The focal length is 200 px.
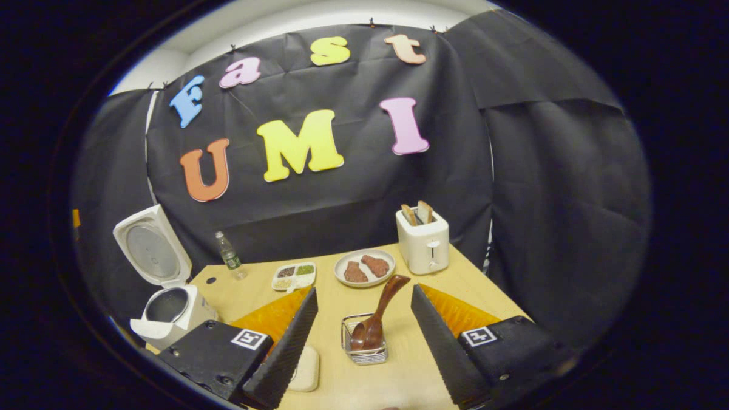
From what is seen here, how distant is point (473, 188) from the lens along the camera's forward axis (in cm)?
86.9

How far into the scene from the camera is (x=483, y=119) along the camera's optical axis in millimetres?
799

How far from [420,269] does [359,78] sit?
0.936 m

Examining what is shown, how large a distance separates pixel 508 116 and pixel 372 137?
0.676 meters

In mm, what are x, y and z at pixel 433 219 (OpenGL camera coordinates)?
(210, -49, -563)

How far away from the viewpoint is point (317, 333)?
0.346m

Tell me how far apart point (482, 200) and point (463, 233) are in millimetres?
225

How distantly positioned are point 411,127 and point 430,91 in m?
0.266

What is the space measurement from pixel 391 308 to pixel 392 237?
475 millimetres

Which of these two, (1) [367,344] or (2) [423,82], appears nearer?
(1) [367,344]

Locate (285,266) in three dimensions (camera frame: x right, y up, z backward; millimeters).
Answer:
(-298, -263, -657)

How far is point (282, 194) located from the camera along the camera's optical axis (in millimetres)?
774

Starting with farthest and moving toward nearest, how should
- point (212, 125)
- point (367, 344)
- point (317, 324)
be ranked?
1. point (212, 125)
2. point (317, 324)
3. point (367, 344)

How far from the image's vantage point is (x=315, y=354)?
26.1 centimetres

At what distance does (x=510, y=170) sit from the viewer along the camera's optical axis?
720mm

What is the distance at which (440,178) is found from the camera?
0.853 m

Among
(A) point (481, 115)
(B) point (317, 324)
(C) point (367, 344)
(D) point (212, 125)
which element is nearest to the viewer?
(C) point (367, 344)

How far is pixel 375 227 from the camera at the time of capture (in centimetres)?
84.4

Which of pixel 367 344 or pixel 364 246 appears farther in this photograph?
pixel 364 246

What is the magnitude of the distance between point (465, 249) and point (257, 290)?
3.337 ft

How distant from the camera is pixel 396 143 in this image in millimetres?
798

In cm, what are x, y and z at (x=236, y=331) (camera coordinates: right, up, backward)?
(-6.0, -6.6, -5.6)

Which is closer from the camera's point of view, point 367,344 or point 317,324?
point 367,344
